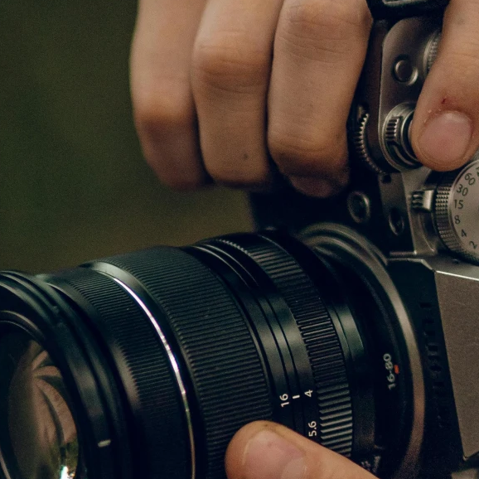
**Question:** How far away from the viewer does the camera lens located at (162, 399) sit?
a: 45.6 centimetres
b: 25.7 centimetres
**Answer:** a

